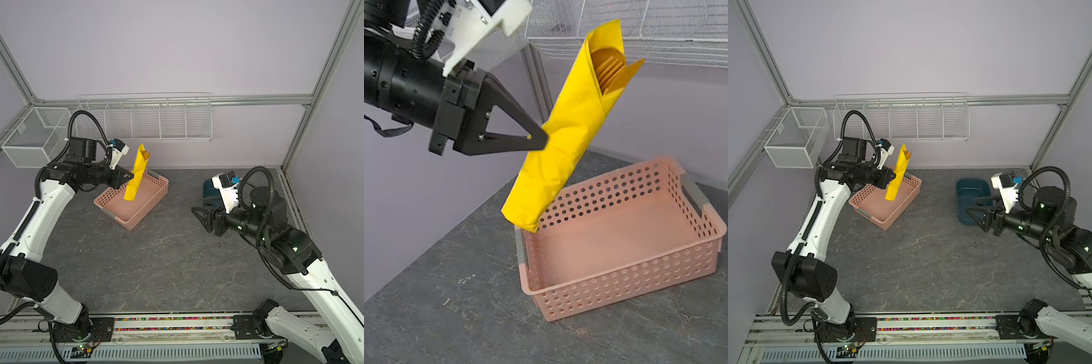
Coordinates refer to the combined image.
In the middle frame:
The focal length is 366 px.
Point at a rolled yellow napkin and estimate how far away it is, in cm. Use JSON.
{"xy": [575, 109], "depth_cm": 34.4}
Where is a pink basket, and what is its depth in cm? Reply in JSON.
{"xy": [621, 270], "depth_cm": 51.7}
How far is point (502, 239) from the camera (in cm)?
76.4
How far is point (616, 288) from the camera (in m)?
0.544
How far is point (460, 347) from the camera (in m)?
0.609
